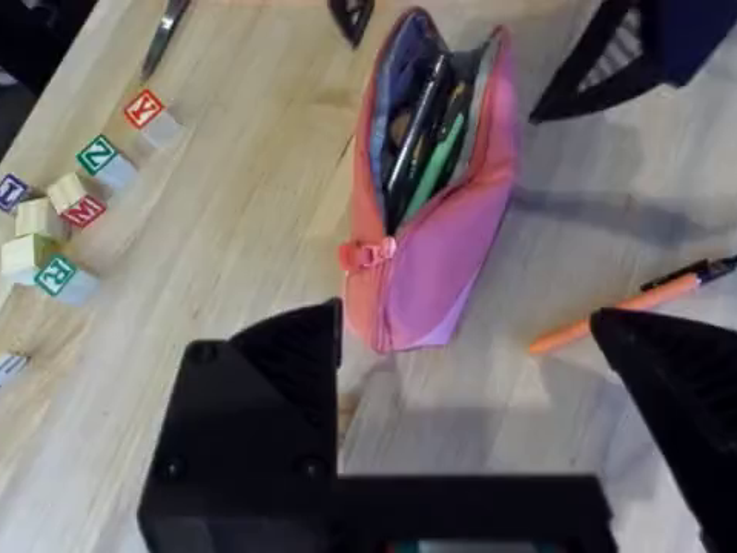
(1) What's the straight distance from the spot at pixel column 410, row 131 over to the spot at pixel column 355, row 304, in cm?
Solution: Around 13.2 cm
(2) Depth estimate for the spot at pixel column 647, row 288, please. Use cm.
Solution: Around 37.7 cm
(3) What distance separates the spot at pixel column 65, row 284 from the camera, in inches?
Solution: Around 16.7 in
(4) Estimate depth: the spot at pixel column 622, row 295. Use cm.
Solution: Around 38.1 cm
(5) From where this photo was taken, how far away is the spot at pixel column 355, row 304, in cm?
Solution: Around 36.0 cm
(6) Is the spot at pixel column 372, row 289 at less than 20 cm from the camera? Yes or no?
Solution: No
